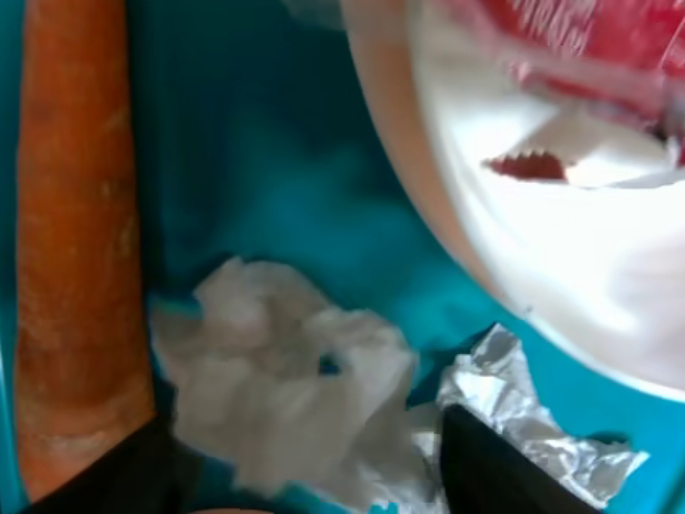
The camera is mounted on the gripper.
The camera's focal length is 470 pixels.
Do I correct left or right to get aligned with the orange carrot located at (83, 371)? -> Looks like left.
